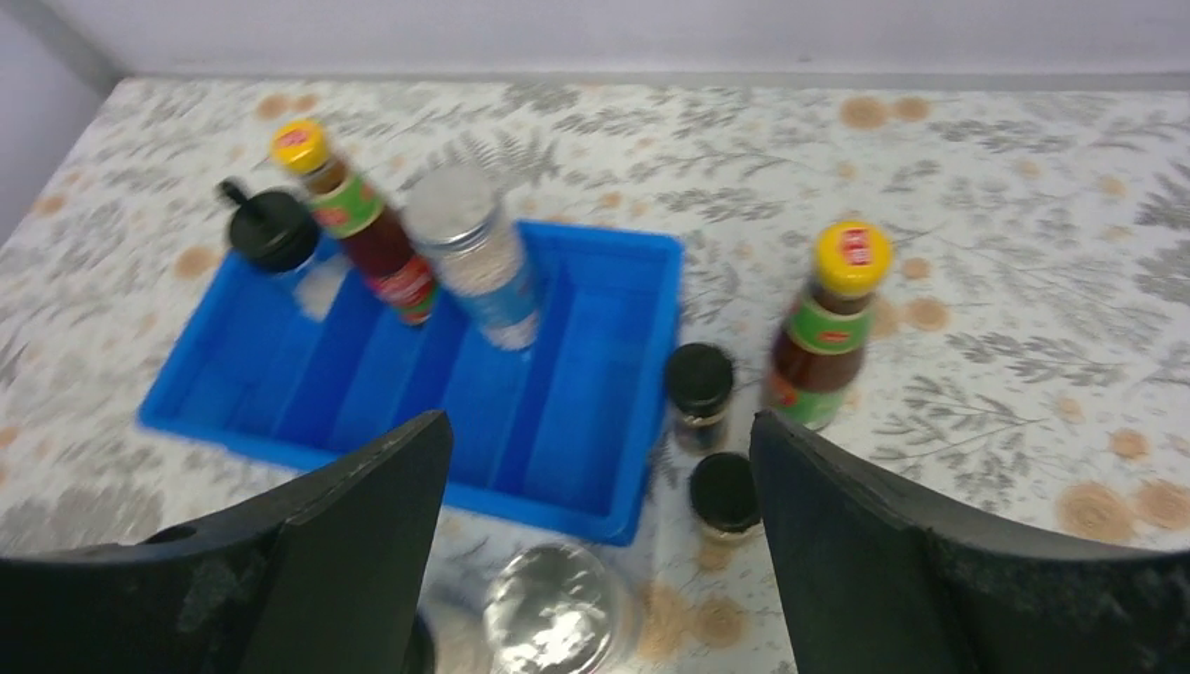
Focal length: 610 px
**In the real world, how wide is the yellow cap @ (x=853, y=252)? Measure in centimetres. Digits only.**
3.1

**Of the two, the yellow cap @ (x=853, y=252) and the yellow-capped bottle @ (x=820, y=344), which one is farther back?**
yellow-capped bottle

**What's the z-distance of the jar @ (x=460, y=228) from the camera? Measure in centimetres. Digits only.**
34.6

